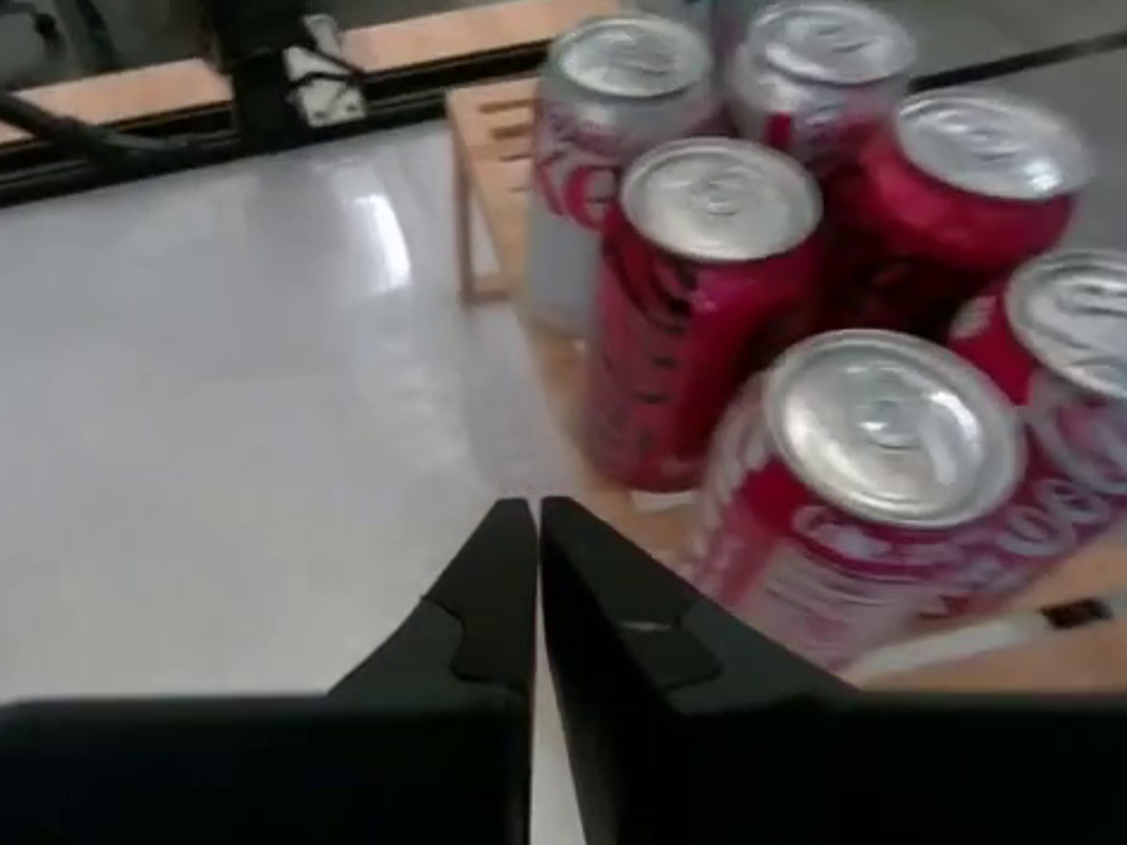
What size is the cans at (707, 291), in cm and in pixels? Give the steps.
True size ~ 12.5 cm
Edge pixels: (682, 491), (727, 138)
Apparent size = sqrt((727 - 682)**2 + (491 - 138)**2) = 356 px
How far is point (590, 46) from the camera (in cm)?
27.9
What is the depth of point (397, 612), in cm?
46.3
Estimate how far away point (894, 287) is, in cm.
24.7
